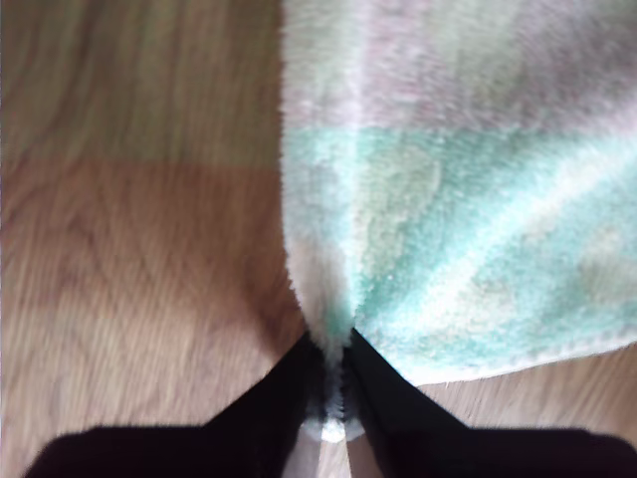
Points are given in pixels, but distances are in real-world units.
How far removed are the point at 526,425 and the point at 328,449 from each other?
3.52 inches

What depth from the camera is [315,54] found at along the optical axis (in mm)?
101

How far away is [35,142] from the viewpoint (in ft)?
0.305

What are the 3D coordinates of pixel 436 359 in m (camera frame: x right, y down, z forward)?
(0.034, 0.037, 0.140)

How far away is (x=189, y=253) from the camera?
11.2 centimetres

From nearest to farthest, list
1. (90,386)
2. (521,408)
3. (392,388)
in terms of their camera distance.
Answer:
(392,388)
(90,386)
(521,408)

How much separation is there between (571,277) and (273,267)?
98mm

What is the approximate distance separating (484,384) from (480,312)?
45 millimetres

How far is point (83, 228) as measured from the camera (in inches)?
3.99

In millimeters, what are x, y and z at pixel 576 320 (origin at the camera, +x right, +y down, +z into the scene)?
(85, 27, 153)

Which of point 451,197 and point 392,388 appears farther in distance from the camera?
point 451,197

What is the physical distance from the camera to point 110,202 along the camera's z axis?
0.102m

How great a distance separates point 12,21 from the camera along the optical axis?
0.085m

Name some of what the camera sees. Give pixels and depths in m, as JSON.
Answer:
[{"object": "cloth", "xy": [469, 199], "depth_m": 0.122}]

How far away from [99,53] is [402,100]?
0.067 meters

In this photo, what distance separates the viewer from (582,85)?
12.1cm

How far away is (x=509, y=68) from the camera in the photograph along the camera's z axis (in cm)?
11.4

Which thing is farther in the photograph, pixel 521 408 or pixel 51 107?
pixel 521 408
